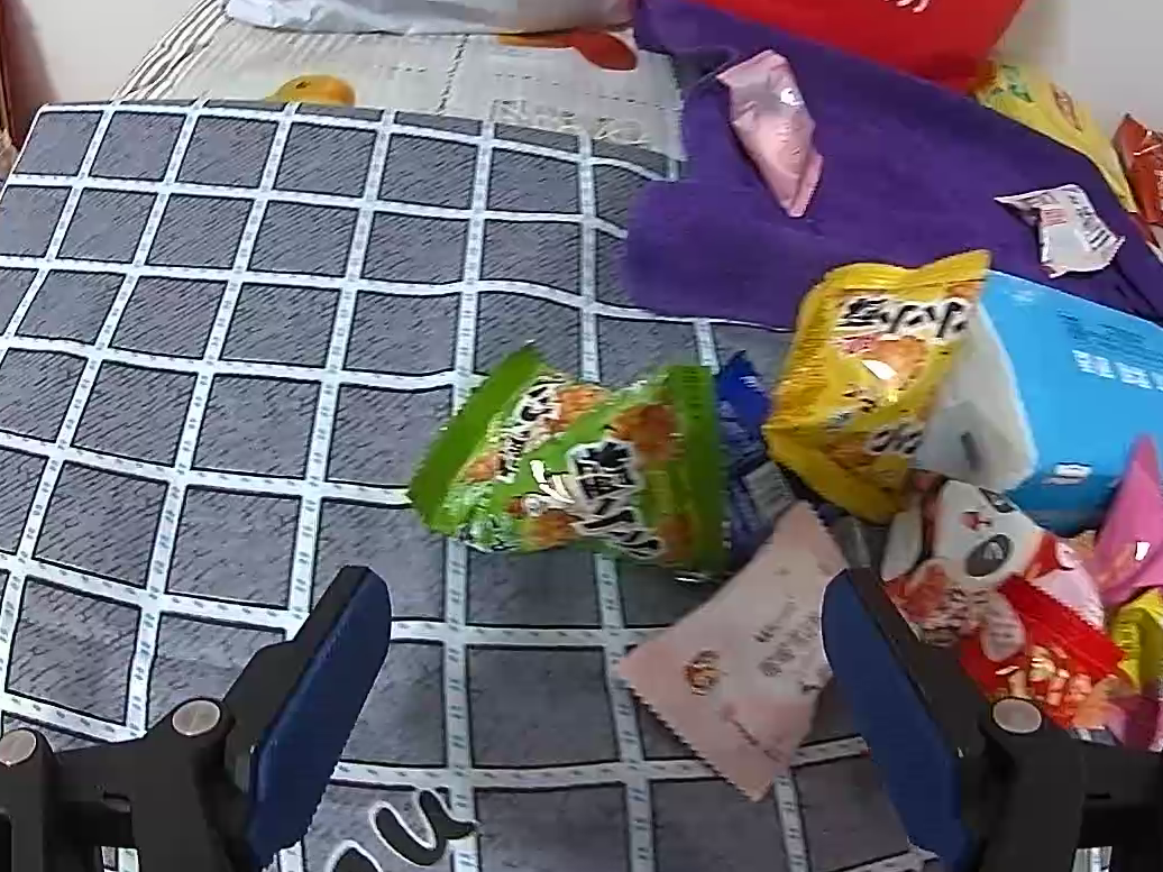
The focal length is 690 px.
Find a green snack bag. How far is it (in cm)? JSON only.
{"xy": [548, 459], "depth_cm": 16.8}
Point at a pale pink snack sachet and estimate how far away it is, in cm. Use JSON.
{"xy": [772, 120], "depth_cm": 29.2}
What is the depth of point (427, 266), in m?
0.239
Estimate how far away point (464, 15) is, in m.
0.341
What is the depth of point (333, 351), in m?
0.211
